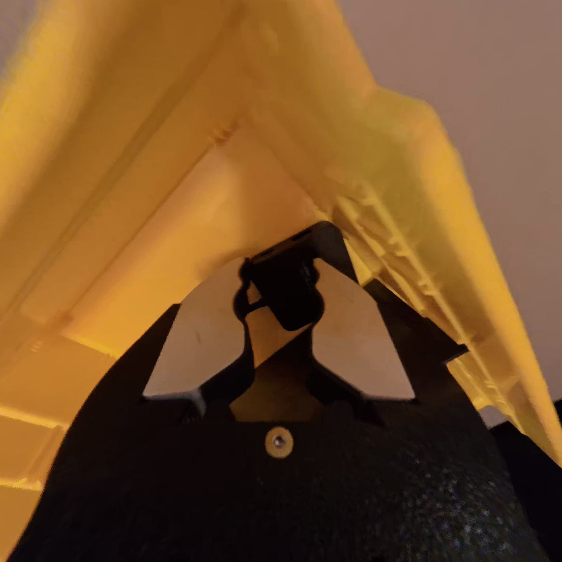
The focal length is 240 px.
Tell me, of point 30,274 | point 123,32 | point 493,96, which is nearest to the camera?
point 123,32

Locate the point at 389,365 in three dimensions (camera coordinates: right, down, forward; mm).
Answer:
(32, 25, 69)

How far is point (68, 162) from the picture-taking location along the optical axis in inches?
1.60

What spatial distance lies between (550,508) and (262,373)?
0.501 meters

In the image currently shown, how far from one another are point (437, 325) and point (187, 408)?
0.119 metres

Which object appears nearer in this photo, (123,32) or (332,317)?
(123,32)

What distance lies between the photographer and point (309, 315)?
0.153 m

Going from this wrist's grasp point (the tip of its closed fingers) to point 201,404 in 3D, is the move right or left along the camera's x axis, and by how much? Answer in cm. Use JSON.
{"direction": "left", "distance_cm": 2.1}

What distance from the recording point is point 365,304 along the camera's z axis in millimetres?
92

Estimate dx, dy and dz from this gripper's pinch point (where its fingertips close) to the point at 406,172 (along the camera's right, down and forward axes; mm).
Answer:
(23, -9, -101)

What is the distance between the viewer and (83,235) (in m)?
0.075

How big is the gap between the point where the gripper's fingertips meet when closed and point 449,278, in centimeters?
9.1

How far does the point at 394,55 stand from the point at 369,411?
0.501ft

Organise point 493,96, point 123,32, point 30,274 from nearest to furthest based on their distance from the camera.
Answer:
point 123,32 → point 30,274 → point 493,96

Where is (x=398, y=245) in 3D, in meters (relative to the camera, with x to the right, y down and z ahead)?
(0.037, -0.011, 0.075)

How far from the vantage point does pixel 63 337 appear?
15.9cm

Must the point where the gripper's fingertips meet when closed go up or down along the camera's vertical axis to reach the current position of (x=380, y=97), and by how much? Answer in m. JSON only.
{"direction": "up", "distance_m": 0.019}

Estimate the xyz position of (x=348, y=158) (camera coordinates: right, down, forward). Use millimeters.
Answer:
(16, -30, 58)

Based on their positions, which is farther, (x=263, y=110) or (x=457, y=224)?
(x=263, y=110)

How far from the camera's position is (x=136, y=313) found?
16.3cm

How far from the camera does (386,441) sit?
4.9 cm

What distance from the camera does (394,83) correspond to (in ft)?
0.385

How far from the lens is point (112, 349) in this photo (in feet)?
0.575

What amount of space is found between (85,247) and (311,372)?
90 mm

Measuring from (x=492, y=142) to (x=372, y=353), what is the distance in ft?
0.514

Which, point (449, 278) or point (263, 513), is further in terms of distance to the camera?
point (449, 278)

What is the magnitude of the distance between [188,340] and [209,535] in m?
0.048
